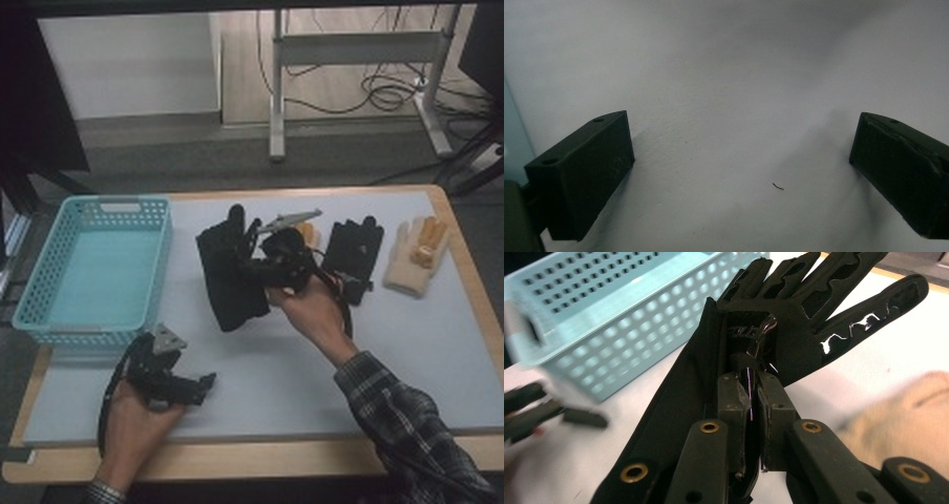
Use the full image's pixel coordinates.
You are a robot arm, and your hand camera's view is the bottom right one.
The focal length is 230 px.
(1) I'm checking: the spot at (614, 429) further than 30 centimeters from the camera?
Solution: No.
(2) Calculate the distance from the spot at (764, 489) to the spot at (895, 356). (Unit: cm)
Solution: Roughly 17.9 centimeters.
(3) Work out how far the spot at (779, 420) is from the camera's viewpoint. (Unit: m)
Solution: Roughly 0.072 meters.
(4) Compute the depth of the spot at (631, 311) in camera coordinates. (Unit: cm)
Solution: Roughly 20.7 centimeters.
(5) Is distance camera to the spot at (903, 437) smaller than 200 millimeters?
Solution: Yes.
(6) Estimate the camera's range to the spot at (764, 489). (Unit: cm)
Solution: Roughly 17.7 centimeters.
